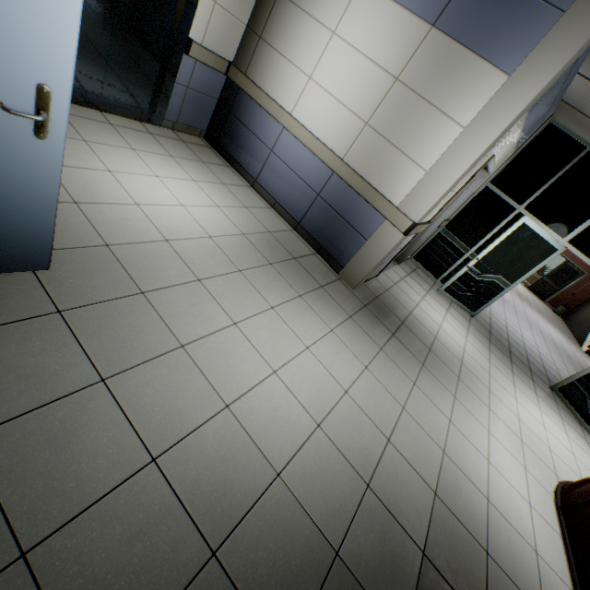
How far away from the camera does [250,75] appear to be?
4.16 metres

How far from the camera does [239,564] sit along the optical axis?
1358 millimetres

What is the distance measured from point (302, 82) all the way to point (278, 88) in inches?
14.8

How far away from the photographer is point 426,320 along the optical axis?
473cm

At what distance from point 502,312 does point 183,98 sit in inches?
360

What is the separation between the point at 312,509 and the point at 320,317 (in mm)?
1740

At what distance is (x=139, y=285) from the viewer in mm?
2129

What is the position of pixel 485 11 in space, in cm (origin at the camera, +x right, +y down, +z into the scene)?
(175, -261, 271)

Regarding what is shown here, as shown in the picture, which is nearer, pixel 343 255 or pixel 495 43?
pixel 495 43

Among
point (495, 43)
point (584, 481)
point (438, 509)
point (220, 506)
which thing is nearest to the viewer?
point (220, 506)

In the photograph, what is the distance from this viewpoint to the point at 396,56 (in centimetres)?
316

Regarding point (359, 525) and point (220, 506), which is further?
point (359, 525)

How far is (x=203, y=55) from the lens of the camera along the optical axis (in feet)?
12.7

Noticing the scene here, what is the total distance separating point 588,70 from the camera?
3.25m

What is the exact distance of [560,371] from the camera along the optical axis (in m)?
7.31

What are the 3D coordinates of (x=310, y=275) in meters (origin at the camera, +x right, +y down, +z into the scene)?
(0.19, -0.24, 3.64)

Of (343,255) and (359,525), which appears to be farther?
(343,255)

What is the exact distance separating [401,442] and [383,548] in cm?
86

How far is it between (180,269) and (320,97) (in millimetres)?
2880

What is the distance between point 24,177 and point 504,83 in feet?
12.3

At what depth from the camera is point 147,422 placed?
155cm

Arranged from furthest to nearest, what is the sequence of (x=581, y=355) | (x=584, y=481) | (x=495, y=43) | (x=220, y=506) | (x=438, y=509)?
(x=581, y=355), (x=584, y=481), (x=495, y=43), (x=438, y=509), (x=220, y=506)

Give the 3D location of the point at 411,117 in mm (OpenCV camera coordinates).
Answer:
(1271, -1934, 3215)
